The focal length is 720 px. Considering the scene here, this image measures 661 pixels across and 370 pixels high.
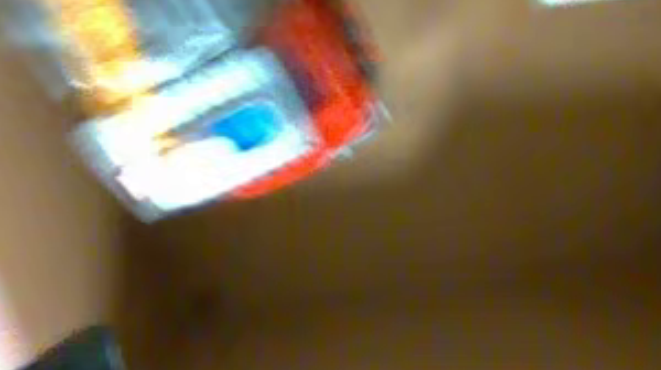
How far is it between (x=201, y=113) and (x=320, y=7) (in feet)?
0.127

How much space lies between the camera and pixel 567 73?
0.216 meters

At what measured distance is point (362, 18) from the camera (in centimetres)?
21.2

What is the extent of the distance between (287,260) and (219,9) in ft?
0.429

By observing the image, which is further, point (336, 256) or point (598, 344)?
point (336, 256)

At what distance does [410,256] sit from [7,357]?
0.431 feet

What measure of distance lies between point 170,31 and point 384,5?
89 millimetres

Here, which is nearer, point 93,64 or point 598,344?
point 93,64

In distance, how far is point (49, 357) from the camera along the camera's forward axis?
0.087 meters

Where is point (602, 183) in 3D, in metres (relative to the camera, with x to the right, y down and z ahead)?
(0.092, 0.000, 0.235)

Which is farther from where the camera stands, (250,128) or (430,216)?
(430,216)

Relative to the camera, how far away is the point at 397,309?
254 millimetres

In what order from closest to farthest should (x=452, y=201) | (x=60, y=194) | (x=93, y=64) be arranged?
1. (x=93, y=64)
2. (x=60, y=194)
3. (x=452, y=201)

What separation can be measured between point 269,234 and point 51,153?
0.287ft

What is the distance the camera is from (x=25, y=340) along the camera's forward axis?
17.1 centimetres

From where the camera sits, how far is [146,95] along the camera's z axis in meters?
0.143

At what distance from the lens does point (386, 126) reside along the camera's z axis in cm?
22.9

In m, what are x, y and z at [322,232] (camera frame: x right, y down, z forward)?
(-0.002, 0.016, 0.250)

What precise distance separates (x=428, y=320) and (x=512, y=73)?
0.088 meters

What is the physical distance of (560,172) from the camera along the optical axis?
0.234m

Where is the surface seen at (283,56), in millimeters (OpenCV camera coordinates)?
(-10, -27, 151)

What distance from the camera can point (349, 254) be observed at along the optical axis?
0.835 ft

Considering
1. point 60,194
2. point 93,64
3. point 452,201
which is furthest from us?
point 452,201
